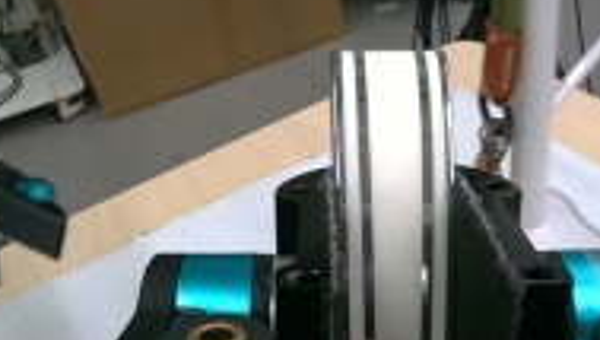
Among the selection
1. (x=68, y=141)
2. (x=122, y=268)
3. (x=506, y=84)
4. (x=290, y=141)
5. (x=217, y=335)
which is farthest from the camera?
(x=68, y=141)

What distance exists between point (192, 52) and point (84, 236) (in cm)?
140.5

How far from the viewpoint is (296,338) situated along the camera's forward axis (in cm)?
7.7

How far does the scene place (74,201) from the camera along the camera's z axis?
64.70 inches

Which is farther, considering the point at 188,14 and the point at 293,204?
the point at 188,14

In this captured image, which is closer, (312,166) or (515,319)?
(515,319)

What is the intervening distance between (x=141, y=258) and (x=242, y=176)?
11.1cm

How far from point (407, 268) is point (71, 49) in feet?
7.25

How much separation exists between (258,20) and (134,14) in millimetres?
328

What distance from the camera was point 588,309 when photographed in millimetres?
77

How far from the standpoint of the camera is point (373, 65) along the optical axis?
9.6 centimetres

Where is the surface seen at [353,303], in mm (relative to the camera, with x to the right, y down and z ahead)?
(7, 18, 94)

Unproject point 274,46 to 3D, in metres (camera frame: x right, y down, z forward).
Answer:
(-0.069, -0.341, 1.935)

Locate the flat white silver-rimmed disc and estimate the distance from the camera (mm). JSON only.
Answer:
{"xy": [385, 300], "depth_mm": 94}

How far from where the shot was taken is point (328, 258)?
8.1 cm

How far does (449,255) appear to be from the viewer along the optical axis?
9.4 cm

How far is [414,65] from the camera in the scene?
0.10 m

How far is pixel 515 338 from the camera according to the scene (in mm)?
76
